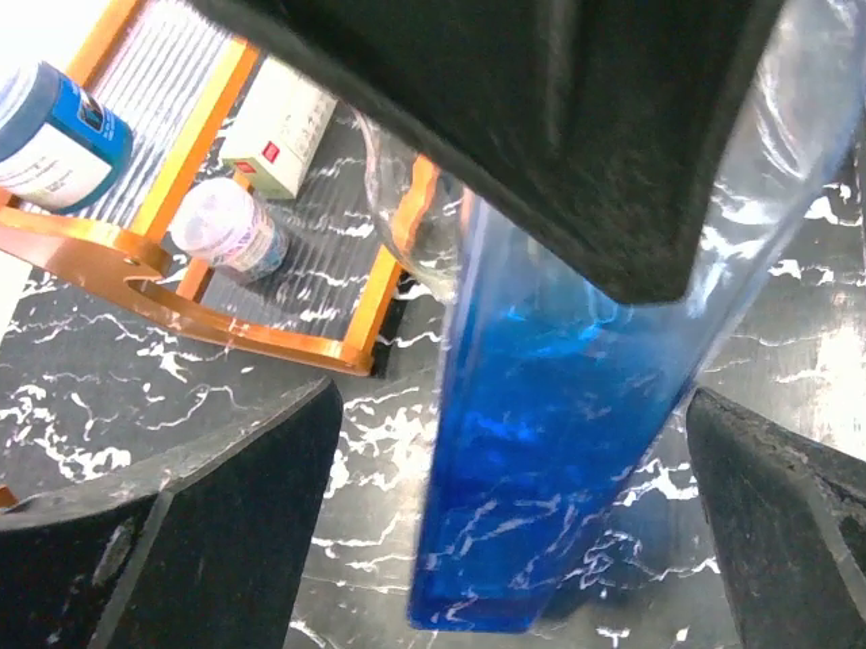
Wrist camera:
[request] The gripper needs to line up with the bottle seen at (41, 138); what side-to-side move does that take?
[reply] left by 22.3 centimetres
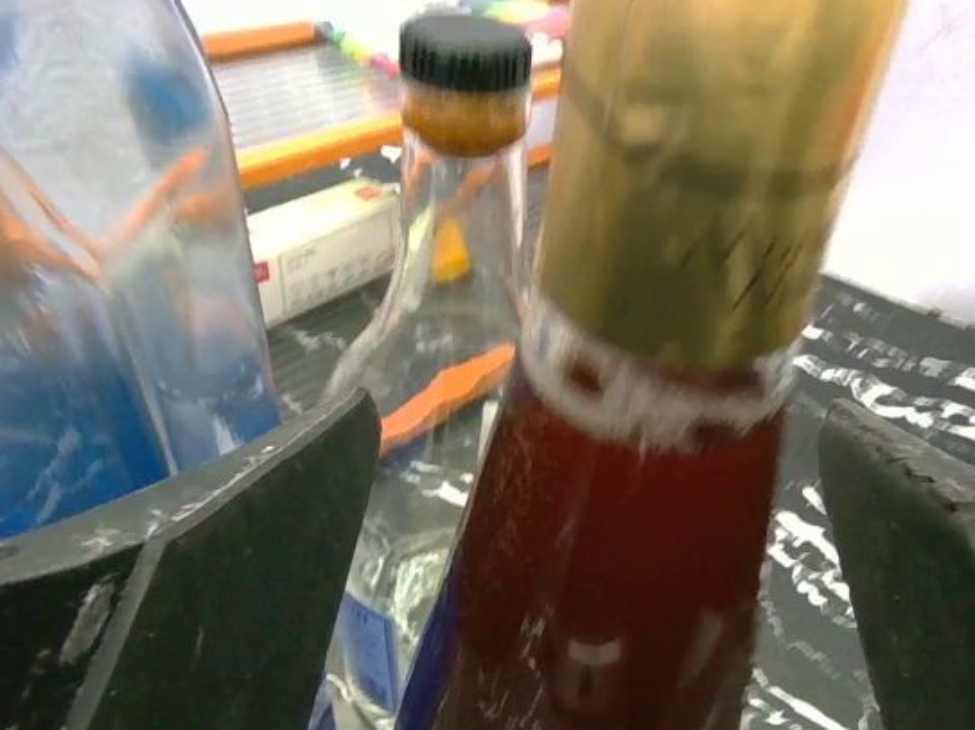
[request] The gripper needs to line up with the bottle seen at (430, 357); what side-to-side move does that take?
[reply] left by 4.3 centimetres
